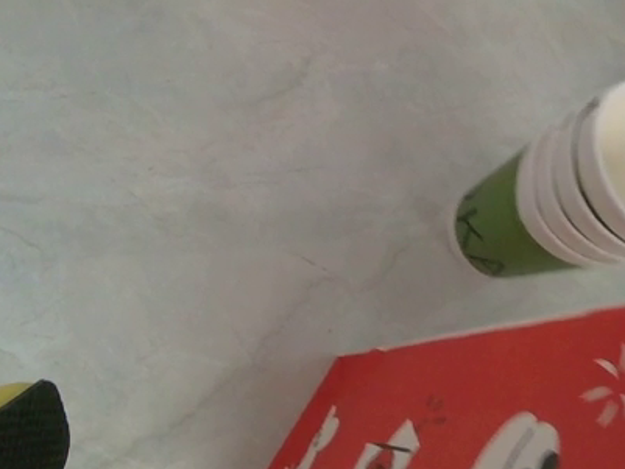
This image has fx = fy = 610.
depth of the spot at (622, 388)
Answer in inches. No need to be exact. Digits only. 6
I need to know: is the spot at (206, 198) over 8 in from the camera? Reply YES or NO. YES
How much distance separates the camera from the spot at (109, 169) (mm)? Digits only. 352
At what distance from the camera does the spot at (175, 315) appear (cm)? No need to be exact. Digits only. 35
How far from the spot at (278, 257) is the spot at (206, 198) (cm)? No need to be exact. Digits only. 5
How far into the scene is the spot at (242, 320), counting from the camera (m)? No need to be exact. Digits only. 0.36
